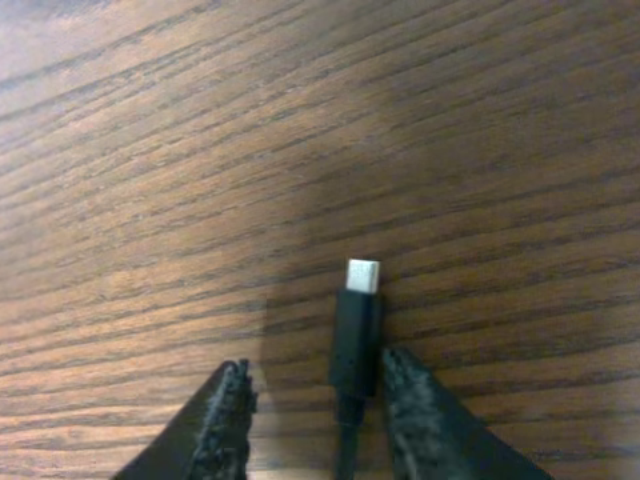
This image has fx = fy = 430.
Prompt: The point at (371, 236) or the point at (120, 248): which one is farther away from the camera?
Response: point at (120, 248)

Prompt: closer one? the point at (368, 164) / the point at (96, 406)
Response: point at (368, 164)

Prompt: Give the depth of the point at (540, 147) relative to the camera. Use cm. No need to be exact. Digits only.
Response: 9

Prompt: dist the point at (527, 328) to the point at (371, 236), in cm? No need to be exact. Digits only.
Response: 4

